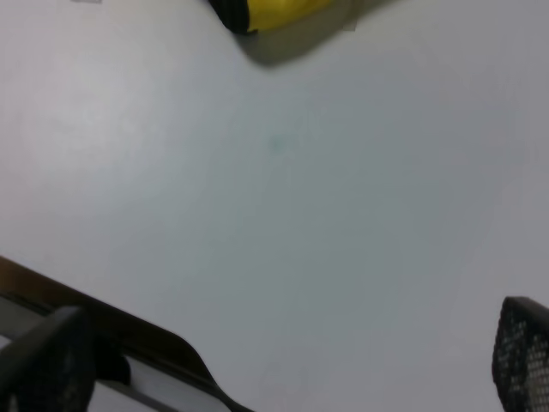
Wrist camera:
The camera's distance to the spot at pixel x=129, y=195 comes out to 39.0 cm.
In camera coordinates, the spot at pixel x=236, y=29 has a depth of 38.5 cm.
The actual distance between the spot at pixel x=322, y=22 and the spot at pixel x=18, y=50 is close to 23.6 cm.
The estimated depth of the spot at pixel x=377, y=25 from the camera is 40.6 cm.
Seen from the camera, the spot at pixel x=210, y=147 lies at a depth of 39.5 cm.
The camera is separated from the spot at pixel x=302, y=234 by 38.4 cm.
